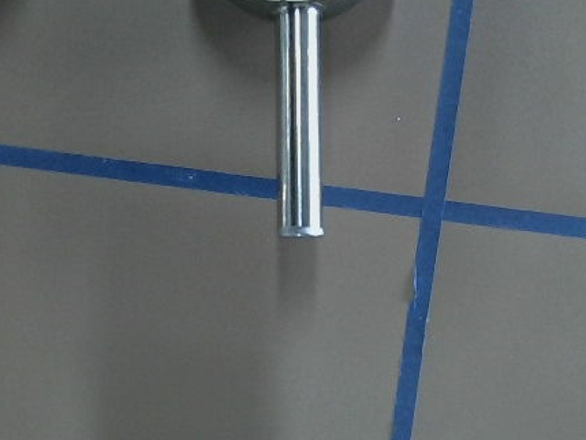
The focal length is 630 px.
Range to the spot at column 40, row 223, in inches? Number only. 12
How far is the spot at column 396, row 338 from where the picture was taken, in inches? Number only. 12
Judge whether the spot at column 73, row 115 lies more than 20 inches away from the camera. Reply YES or NO. NO
Along the viewing direction, how far away is the spot at column 570, row 86, in inches? Number only. 12
What's the z-distance of the spot at column 462, row 282 from the camera, in inches? Number only. 12
Please estimate how far the spot at column 40, row 223 lies from the spot at column 396, row 338. Measure in inches. Number only. 7
how about the spot at column 462, row 186, is it farther than 7 inches from the camera
Reply YES or NO. YES
What's the depth to the spot at column 275, row 211, in inches? Number only. 12
